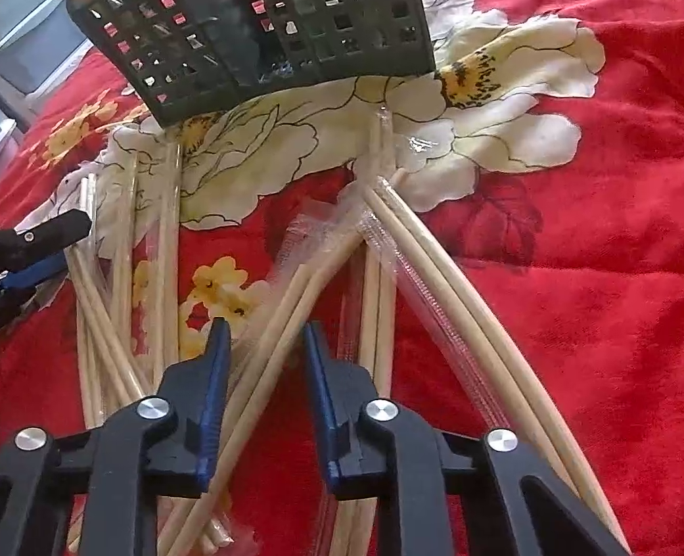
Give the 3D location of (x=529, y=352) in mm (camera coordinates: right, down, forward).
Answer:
(57, 23, 111)

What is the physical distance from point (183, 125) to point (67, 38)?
0.857m

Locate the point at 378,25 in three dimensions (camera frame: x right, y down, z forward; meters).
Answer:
(0.022, -0.115, 0.161)

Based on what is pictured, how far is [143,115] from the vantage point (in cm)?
24.7

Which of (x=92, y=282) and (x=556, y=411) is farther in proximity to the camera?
(x=92, y=282)

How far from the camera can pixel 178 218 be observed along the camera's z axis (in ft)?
0.589

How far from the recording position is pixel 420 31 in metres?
0.161

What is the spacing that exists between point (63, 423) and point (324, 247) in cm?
13.8

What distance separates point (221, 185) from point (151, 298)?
6.4 cm

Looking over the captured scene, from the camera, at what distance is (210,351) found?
0.105 metres

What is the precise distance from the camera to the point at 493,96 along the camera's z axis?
0.525 feet

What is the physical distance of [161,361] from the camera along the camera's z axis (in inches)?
5.60

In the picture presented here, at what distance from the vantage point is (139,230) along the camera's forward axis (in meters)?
0.188

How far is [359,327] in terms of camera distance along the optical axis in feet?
0.426

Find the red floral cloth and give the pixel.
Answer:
(631, 261)

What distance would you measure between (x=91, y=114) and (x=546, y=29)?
0.350 metres

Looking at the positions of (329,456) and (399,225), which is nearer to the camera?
(329,456)

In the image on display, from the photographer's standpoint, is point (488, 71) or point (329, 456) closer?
point (329, 456)
